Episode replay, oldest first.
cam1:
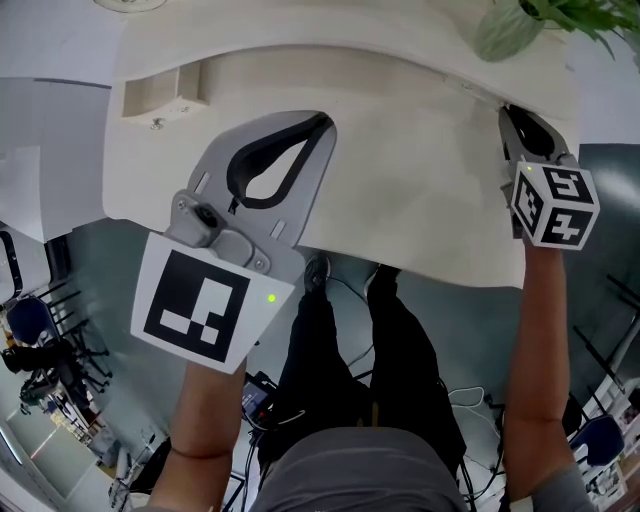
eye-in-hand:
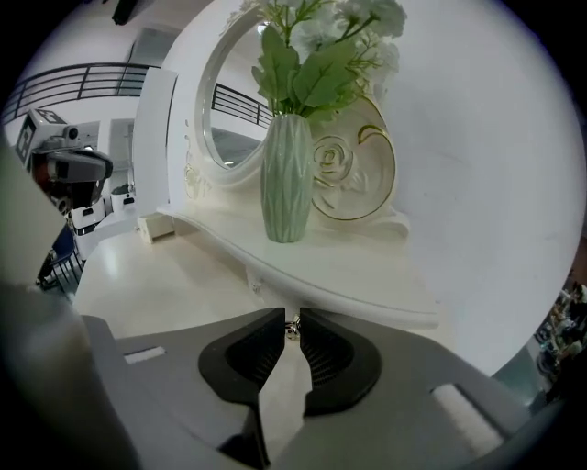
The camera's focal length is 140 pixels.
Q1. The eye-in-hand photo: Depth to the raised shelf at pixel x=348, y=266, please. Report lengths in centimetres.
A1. 10.8cm

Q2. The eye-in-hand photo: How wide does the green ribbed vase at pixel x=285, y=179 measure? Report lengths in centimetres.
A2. 4.6cm

